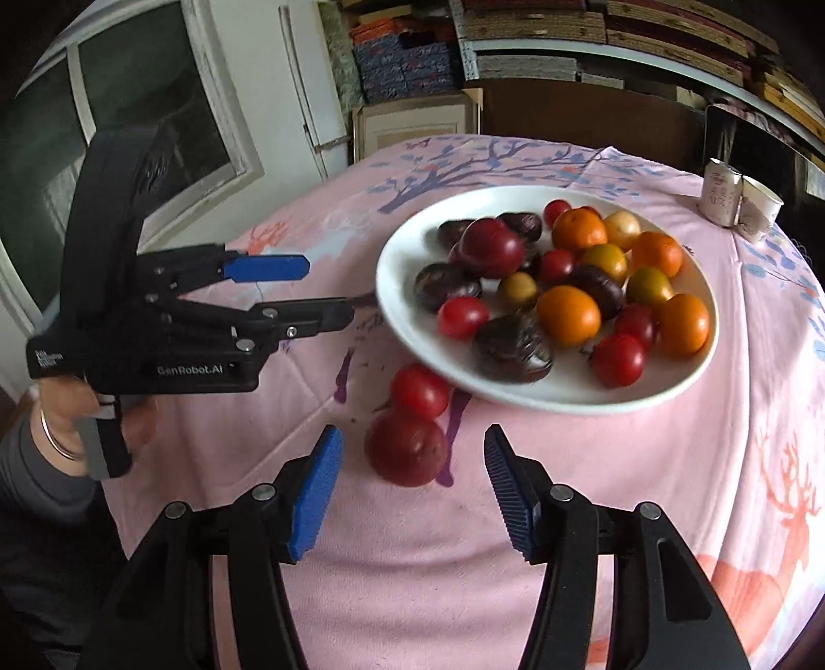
- Hey, how wide's the plum? Answer in centimeters.
- Probably around 3.8 centimetres.
- Find the depth of the plum. Answer in centimeters.
- I'd estimate 13.3 centimetres.
- What distance is the table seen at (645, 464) from the camera at? Answer in centimeters.
- 12.9 centimetres.
